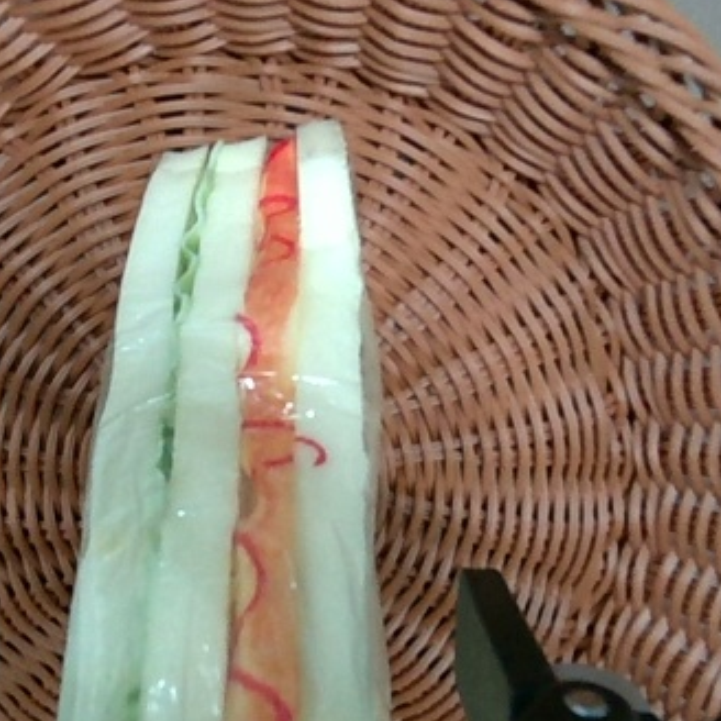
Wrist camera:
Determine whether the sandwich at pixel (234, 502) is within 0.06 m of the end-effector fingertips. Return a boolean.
True
